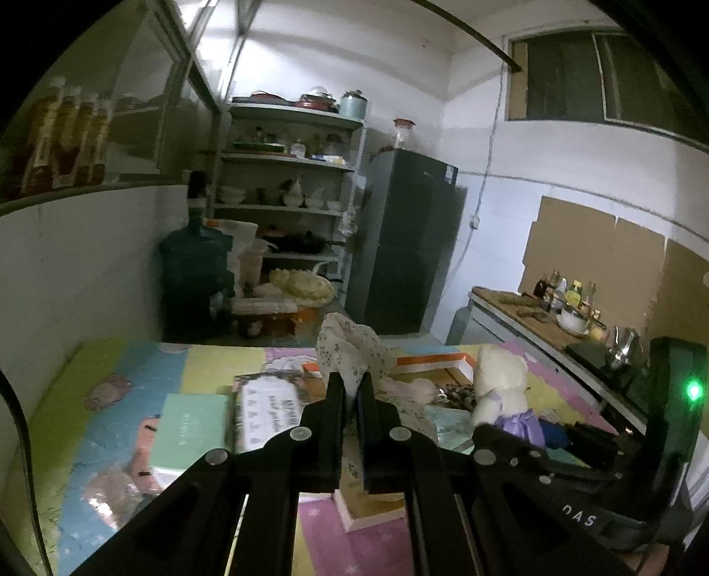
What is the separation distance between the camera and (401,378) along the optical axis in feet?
1.35

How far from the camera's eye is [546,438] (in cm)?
14.9

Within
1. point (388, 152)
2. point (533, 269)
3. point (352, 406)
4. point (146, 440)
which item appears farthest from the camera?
point (388, 152)

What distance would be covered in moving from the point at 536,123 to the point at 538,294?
123.1 cm

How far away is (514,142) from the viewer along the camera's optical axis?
146.3 centimetres

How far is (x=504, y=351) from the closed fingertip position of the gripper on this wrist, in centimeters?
12.8

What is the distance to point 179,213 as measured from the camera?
3.108 ft

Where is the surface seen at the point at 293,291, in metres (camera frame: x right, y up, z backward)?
(-0.282, 0.084, -1.283)

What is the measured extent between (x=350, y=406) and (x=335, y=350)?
0.02 meters

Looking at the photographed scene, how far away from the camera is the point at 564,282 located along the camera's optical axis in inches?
47.56

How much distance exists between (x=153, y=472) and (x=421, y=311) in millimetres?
2405

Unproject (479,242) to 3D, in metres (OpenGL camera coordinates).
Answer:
(0.999, 0.528, -1.935)

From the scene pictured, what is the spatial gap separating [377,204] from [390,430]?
2020 millimetres

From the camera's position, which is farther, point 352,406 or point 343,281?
point 343,281

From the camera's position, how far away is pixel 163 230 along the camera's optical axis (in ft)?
2.60

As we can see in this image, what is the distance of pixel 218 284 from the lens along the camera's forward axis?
900 millimetres

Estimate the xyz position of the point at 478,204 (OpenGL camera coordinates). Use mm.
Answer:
(1013, 838, -1899)

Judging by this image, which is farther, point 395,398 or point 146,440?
point 146,440

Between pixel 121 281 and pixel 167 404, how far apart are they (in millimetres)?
530

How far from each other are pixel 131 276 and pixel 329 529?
755 millimetres

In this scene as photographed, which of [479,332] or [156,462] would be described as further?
[479,332]

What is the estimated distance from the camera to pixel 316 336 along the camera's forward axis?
42.55 inches

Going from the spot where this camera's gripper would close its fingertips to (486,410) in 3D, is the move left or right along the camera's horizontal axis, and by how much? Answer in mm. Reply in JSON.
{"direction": "right", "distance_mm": 93}

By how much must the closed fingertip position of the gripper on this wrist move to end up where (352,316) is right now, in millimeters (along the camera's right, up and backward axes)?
(7, -28, -2228)

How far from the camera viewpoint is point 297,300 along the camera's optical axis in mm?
1259

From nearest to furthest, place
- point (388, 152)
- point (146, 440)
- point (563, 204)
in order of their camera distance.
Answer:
point (146, 440) < point (563, 204) < point (388, 152)

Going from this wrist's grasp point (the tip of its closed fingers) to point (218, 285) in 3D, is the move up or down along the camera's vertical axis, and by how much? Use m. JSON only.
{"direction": "up", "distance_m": 0.122}
